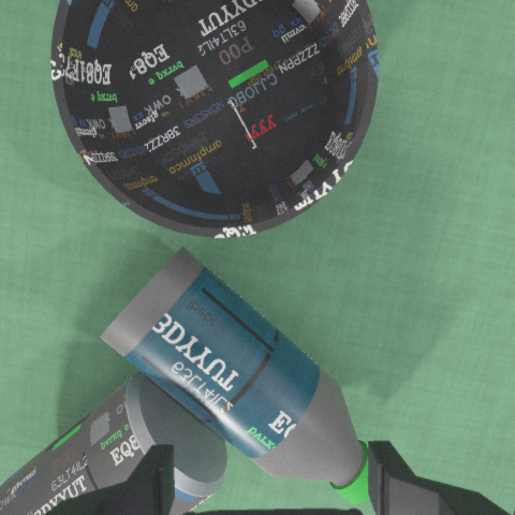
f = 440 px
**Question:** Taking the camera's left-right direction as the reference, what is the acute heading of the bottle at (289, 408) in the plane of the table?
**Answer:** 43 deg

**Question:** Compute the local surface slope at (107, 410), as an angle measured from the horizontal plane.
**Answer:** 71 deg

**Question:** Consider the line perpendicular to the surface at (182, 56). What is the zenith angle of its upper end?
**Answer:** 0 deg

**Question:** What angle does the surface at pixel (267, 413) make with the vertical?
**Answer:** 78 deg

